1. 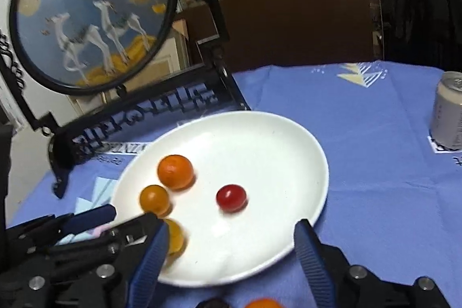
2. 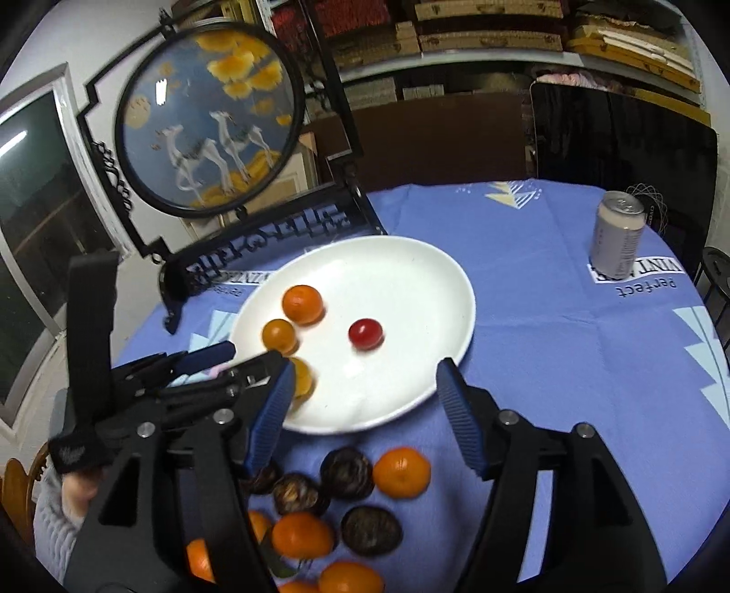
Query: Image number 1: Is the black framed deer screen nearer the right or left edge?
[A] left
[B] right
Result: [A] left
